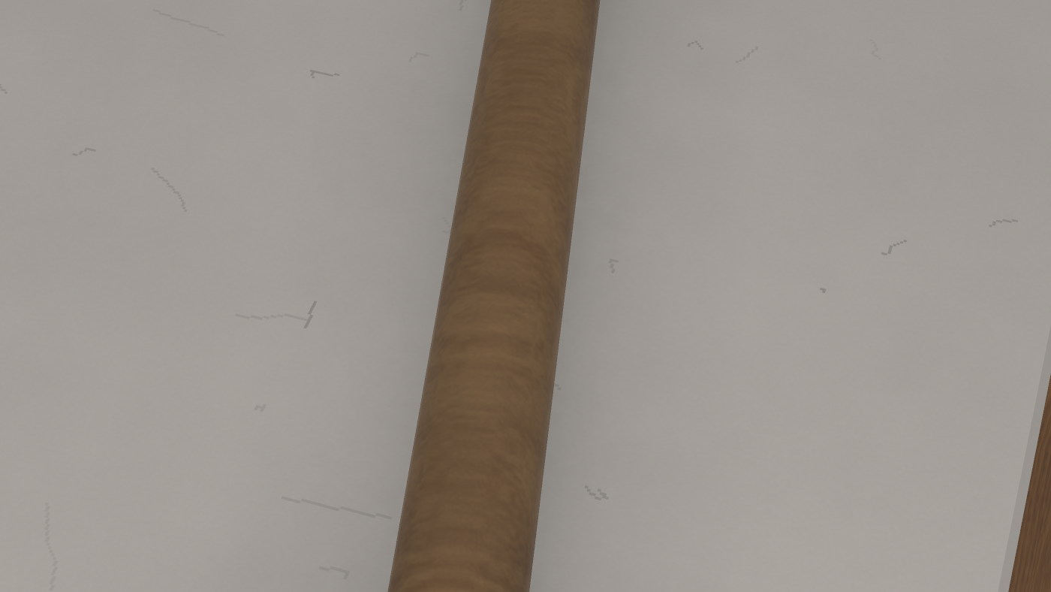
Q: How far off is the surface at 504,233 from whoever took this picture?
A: about 406 millimeters
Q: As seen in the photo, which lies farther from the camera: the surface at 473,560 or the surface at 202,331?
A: the surface at 202,331
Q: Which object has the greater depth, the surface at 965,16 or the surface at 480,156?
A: the surface at 965,16
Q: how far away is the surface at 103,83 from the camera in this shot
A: about 473 millimeters
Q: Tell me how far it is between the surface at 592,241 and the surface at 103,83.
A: about 122 millimeters
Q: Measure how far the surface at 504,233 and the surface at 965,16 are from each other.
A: about 148 millimeters
